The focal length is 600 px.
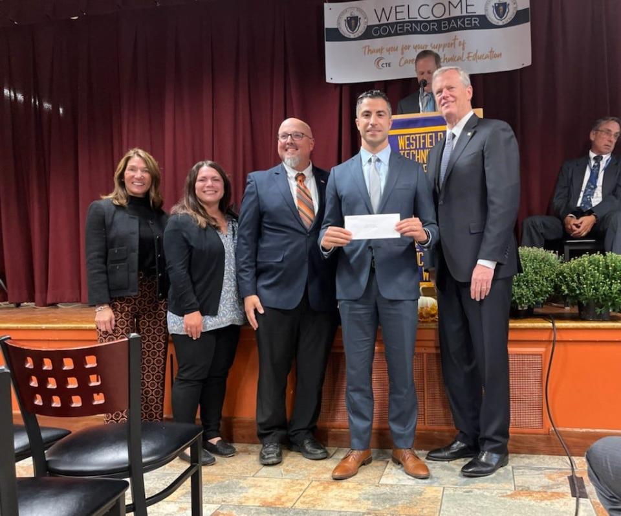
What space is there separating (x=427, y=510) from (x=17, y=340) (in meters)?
2.57

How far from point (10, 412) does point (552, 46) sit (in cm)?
479

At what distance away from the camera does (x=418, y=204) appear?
2.61 meters

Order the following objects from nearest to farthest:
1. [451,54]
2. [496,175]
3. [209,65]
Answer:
[496,175]
[451,54]
[209,65]

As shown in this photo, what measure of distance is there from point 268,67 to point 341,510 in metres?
3.96

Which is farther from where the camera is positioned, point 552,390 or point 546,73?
point 546,73

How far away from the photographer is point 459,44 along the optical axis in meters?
4.46

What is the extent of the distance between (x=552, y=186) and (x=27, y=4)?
4722 millimetres

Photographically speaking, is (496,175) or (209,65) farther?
(209,65)

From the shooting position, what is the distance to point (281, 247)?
108 inches

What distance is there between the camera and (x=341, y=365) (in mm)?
2957

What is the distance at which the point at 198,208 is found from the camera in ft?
9.35

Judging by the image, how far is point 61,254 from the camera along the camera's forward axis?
5.64 m

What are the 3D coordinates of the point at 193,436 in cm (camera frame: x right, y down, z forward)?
(-38, 57, 194)

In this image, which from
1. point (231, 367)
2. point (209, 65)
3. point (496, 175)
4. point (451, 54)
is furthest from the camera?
point (209, 65)

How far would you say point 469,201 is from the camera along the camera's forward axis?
2.49 m

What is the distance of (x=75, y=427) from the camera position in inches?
130

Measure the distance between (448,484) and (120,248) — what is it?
1793 millimetres

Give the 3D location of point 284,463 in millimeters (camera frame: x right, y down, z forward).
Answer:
(-116, 933, 2742)

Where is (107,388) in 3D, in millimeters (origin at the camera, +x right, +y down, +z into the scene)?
(-533, 343, 1583)

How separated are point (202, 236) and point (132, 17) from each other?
3.52 m

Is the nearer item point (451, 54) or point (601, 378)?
point (601, 378)

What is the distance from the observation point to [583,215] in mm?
4301
